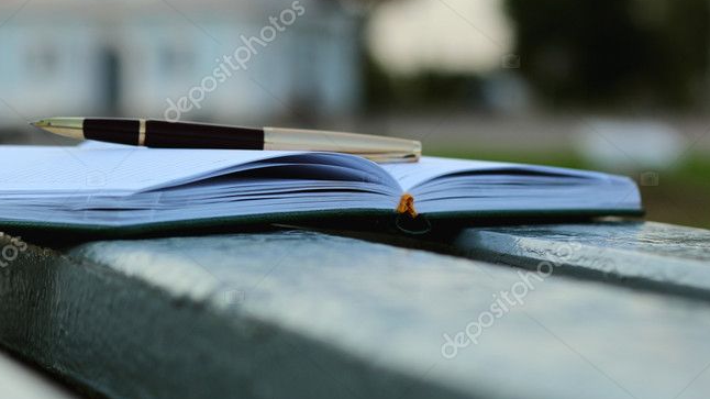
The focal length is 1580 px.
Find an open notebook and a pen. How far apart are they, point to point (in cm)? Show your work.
Open notebook: at (181, 190), depth ≈ 47.5 cm
Pen: at (228, 135), depth ≈ 54.8 cm
Difference across the image ≈ 2.3 cm
Depth difference = 54.8 − 47.5 = 7.3 cm
Total distance = √(difference across the image² + depth difference²) = √(2.3² + 7.3²) = 7.7 cm
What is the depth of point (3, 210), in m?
0.484
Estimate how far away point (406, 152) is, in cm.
60.6
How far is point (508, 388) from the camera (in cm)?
33.2
